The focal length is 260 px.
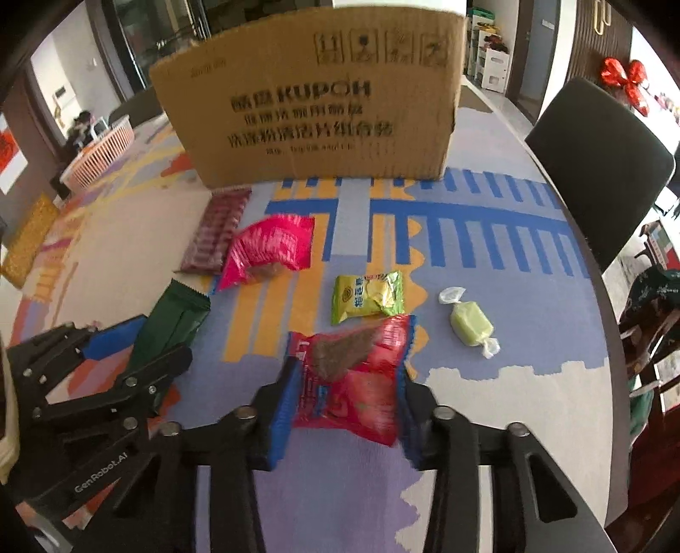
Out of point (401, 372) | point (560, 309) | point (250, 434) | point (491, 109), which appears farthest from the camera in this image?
point (491, 109)

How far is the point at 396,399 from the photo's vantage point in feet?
0.298

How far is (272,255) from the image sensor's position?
0.498 feet

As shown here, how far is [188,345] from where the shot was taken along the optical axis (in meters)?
0.143

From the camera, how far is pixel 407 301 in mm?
159

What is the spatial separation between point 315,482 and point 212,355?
101 millimetres

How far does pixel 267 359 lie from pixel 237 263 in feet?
0.208

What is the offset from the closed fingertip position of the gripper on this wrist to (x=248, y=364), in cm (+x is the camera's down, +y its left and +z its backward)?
(0.7, 5.9, -1.9)

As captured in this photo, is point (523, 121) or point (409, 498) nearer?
point (409, 498)

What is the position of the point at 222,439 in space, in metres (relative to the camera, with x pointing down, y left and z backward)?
(0.042, 0.035, -0.061)

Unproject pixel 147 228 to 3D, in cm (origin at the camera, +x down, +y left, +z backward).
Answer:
(-7.3, 22.0, -22.6)

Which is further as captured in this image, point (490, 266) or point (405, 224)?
point (405, 224)

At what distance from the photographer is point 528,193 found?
198 mm

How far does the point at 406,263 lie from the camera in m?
0.172

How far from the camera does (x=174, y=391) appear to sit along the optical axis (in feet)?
0.466

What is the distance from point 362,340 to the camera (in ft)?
0.353

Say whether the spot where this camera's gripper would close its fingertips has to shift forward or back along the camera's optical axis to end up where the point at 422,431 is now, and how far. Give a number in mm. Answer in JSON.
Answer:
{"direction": "back", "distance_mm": 60}

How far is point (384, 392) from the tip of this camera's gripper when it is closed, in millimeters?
37

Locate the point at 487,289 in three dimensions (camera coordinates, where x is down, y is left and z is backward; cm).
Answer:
(-0.2, -9.6, -15.7)

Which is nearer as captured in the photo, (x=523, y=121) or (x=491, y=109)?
(x=491, y=109)

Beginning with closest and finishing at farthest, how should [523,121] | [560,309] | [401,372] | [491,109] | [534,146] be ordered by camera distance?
[401,372] → [560,309] → [491,109] → [534,146] → [523,121]

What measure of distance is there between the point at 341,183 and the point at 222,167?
0.375 feet

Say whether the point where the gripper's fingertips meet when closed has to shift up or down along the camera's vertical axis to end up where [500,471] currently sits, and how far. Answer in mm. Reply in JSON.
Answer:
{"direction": "down", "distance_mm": 19}

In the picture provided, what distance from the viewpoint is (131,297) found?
184mm

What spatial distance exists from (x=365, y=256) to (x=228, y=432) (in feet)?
0.459

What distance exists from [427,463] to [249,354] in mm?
121

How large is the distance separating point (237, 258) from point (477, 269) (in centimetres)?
16.1
